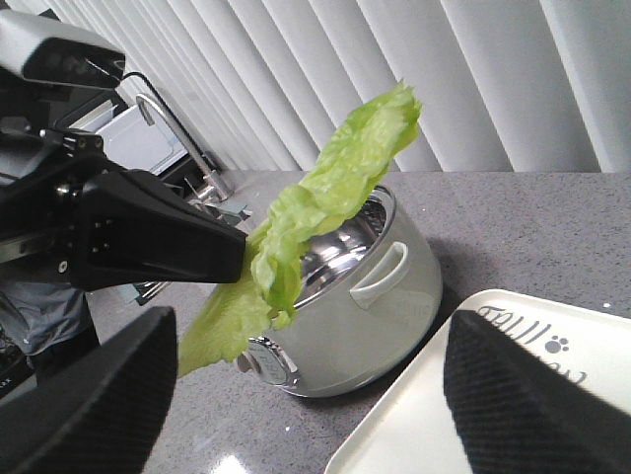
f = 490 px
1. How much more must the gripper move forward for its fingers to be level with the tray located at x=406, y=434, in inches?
approximately 9.2 in
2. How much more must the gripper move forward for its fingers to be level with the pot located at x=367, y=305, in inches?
approximately 11.6 in
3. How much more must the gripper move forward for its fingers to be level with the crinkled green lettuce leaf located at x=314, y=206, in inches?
approximately 2.3 in
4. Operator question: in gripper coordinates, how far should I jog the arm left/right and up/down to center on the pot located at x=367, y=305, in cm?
right 5.1 cm, then down 16.7 cm
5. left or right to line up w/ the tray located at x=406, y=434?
right
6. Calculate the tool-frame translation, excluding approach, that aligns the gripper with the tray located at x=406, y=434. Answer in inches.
right 3.2 in, then down 10.3 in
